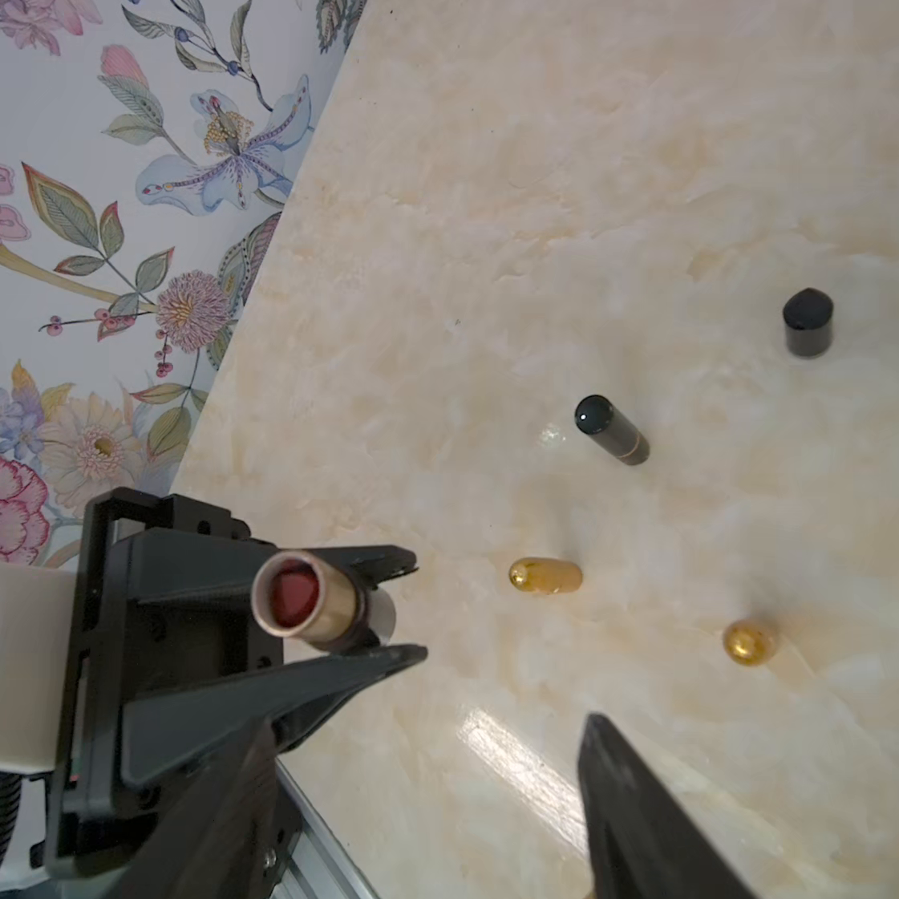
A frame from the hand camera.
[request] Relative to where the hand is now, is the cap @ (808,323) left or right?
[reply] right
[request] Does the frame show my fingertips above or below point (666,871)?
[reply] above
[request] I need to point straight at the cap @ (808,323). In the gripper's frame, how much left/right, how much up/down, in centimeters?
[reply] right: 18 cm, up: 2 cm
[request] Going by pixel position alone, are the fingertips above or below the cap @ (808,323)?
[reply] below
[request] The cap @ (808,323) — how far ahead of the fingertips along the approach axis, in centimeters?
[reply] about 20 cm
